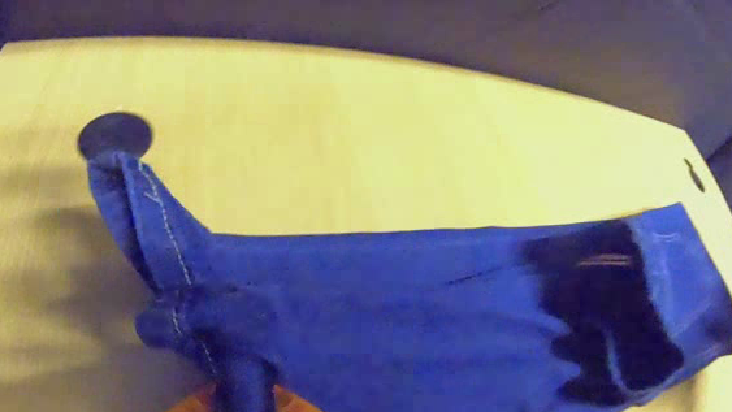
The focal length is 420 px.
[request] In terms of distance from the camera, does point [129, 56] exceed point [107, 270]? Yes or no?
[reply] Yes
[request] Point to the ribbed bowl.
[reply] Not visible
